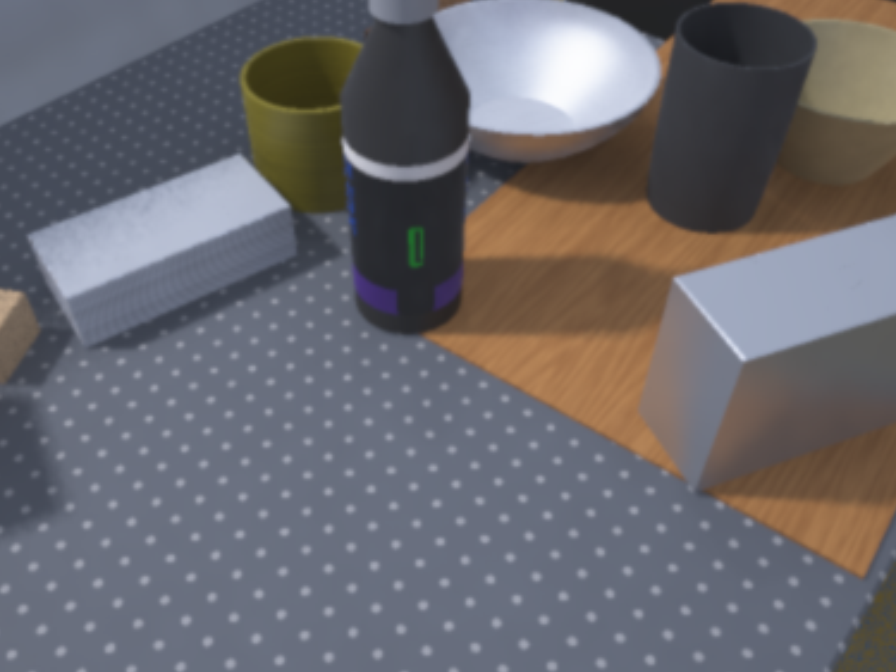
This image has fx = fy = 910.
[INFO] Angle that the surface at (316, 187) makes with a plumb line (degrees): 0
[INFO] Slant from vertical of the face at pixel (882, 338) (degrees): 0
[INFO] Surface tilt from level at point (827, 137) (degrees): 68
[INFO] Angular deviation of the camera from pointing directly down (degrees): 43
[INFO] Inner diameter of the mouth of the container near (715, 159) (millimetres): 70
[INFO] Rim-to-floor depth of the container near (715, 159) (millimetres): 110
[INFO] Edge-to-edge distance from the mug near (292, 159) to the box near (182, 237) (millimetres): 11
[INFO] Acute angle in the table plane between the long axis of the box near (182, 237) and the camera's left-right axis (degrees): 36
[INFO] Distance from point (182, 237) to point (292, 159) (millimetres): 87
